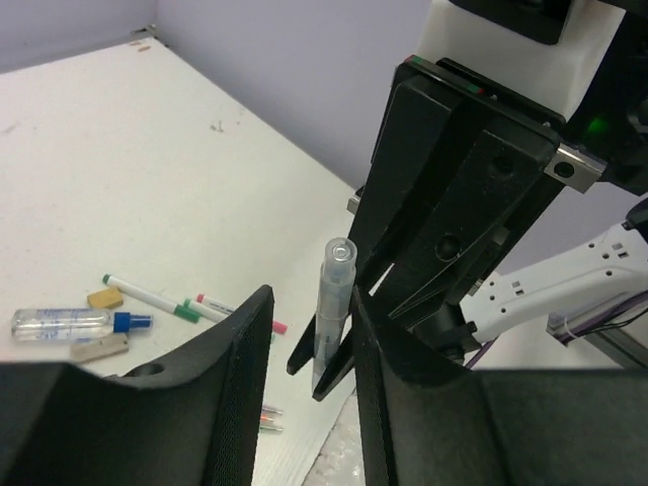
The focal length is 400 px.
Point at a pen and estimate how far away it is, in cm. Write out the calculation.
Pixel: (129, 289)
Edge pixels: (104, 278), (199, 319)
Size in the image = √((199 − 104)² + (319 − 278)²) = 103 px
True size ≈ 12.2 cm
Depth = focal length × true size / size in the image = 400 × 12.2 / 103 = 47.4 cm
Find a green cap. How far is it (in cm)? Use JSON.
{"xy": [187, 314], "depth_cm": 48.6}
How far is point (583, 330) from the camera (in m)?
0.706
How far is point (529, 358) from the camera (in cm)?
67.8
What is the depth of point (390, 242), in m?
0.152
